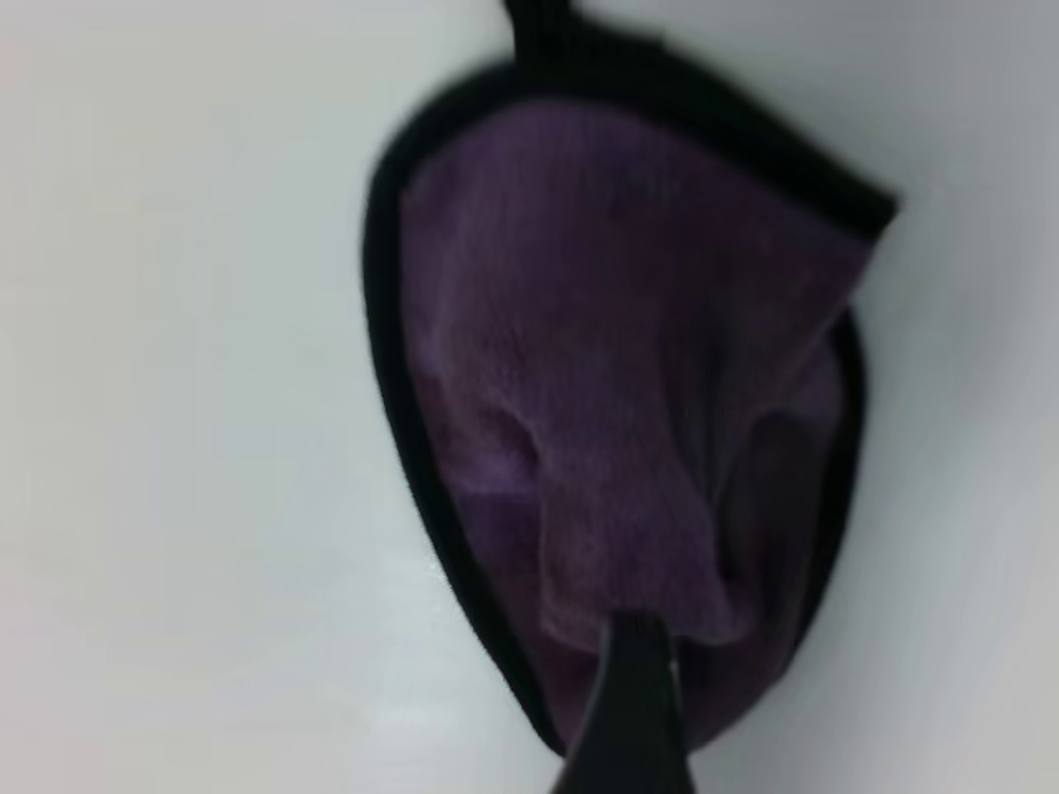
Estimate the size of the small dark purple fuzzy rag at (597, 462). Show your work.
True size ≈ 14.9 cm
Edge pixels: (556, 724), (652, 125)
Apparent size = √((652 − 556)² + (724 − 125)²) = 607 px
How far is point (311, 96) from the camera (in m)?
0.215
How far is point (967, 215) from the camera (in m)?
0.228
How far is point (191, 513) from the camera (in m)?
0.254
